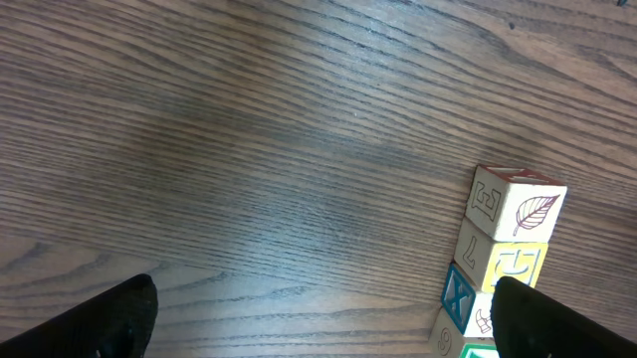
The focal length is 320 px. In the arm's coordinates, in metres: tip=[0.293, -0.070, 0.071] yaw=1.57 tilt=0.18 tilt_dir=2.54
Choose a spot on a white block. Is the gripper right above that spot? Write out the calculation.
White block: at (516, 197)
Spot straight below the gripper: (302, 196)
Error right in the picture: about 0.098 m
Error up in the picture: about 0.008 m
Picture right, in the arm's axes = (cos(yaw), sin(yaw)) = (cos(1.57), sin(1.57)) = (0.001, 1.000)
Picture up, in the arm's axes = (-sin(yaw), cos(yaw)) = (-1.000, 0.001)
Move = error right * picture right + error up * picture up = 0.098 * (0.001, 1.000) + 0.008 * (-1.000, 0.001) = (-0.008, 0.098) m
Goal = tip + move = (0.293, -0.070) + (-0.008, 0.098) = (0.285, 0.028) m
Length of the move = sqrt((-0.008)^2 + 0.098^2) = 0.098 m
Lined up (within 0.02 m)? 0.098 >= 0.02, so no
